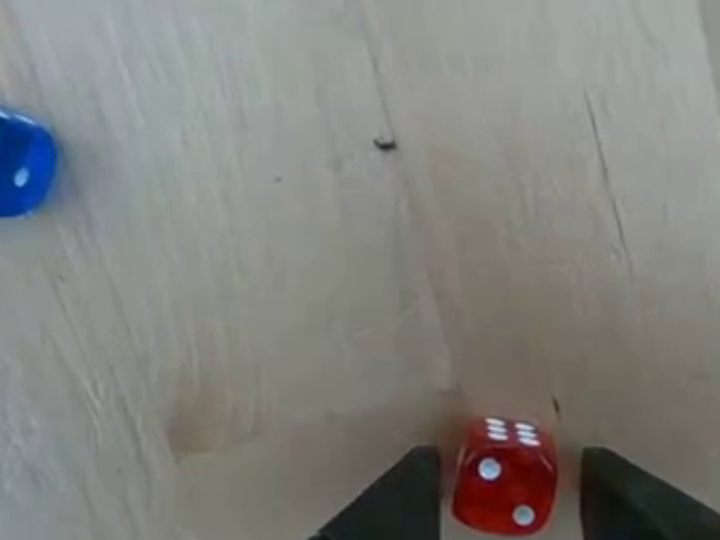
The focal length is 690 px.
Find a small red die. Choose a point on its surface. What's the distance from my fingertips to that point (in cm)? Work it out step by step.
Where the fingertips would meet: pixel (517, 482), depth: about 10.9 cm
Small red die: pixel (506, 462), depth: about 9.3 cm
Ahead = object depth - fingertip depth = 9.3 - 10.9 = -1.6 cm
Right of the fingertips: about -0.3 cm
Down from the fingertips: about -0.5 cm
Straight-line distance = sqrt(ahead^2 + right^2 + down^2) = sqrt((-1.6)^2 + (-0.3)^2 + (-0.5)^2) = 1.7 cm
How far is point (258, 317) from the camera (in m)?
0.098
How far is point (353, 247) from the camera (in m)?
0.095
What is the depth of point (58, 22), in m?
0.089
